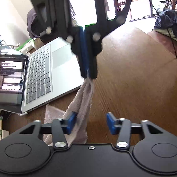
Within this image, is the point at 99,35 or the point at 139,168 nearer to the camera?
the point at 139,168

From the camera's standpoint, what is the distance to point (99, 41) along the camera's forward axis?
8.6 centimetres

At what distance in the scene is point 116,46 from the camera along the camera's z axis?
0.30 meters

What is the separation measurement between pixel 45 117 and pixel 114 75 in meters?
0.20

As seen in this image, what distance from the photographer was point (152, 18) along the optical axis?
1.54m

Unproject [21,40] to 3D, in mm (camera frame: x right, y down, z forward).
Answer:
(-770, -557, 954)

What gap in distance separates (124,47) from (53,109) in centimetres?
26.6

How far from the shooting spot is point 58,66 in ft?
1.06

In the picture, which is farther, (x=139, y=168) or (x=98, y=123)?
(x=98, y=123)

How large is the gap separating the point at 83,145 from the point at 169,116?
0.20 m

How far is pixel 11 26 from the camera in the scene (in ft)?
2.56

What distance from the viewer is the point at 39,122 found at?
0.292 ft

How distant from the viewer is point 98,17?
0.07 meters

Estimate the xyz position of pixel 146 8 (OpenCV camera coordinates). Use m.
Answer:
(1.207, -1.693, 1.487)

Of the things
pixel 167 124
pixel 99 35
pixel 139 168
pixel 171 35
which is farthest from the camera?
pixel 171 35

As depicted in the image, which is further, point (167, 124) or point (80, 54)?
point (167, 124)

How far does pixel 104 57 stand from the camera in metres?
0.29

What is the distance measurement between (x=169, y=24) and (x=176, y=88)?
2.813ft

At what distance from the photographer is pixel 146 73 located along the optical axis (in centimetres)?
22.5

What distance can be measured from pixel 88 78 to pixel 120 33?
1.027 feet

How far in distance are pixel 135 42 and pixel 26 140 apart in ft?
1.13

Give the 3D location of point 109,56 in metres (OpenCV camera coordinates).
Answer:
(0.059, -0.090, 0.289)

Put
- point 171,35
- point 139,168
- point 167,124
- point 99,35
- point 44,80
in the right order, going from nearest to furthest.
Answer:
point 139,168
point 99,35
point 167,124
point 44,80
point 171,35
